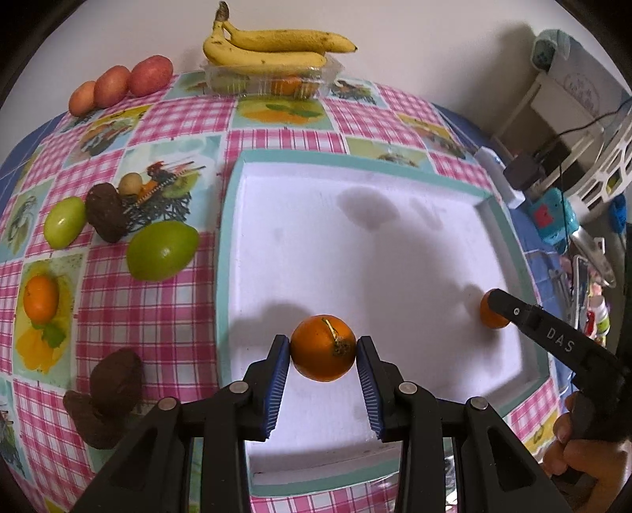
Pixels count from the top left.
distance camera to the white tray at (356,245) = 18.9 cm
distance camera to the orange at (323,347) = 11.1 cm
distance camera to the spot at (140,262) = 11.8 cm
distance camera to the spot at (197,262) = 15.8 cm
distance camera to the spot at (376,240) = 19.5 cm
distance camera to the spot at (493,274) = 22.0 cm
